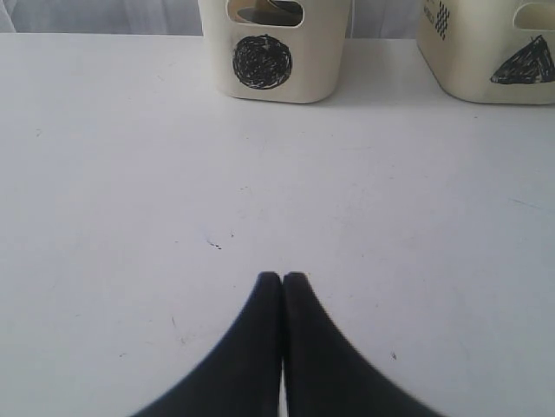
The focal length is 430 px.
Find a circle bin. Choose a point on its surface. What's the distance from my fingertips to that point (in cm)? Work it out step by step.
Where the fingertips would meet: pixel (281, 303), depth ≈ 12.0 cm
Circle bin: pixel (276, 51), depth ≈ 45.3 cm
Forward = object depth - fingertip depth = 45.3 - 12.0 = 33.3 cm
Right of the fingertips ≈ -0.1 cm
Down from the fingertips ≈ -17.7 cm
Straight-line distance = sqrt(forward^2 + right^2 + down^2) = sqrt(33.3^2 + (-0.1)^2 + (-17.7)^2) = 37.7 cm
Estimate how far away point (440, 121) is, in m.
0.484
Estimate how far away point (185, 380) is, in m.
0.069
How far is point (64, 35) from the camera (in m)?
0.669
